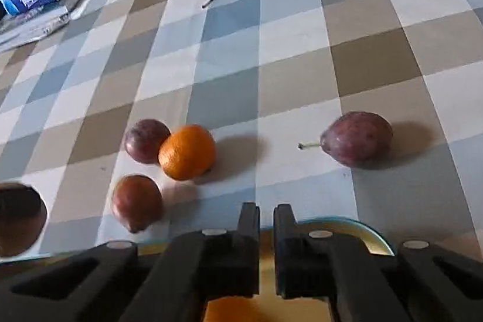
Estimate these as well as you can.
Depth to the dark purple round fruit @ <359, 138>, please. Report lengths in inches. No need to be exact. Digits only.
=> 10
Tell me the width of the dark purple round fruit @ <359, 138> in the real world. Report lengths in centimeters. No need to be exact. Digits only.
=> 4
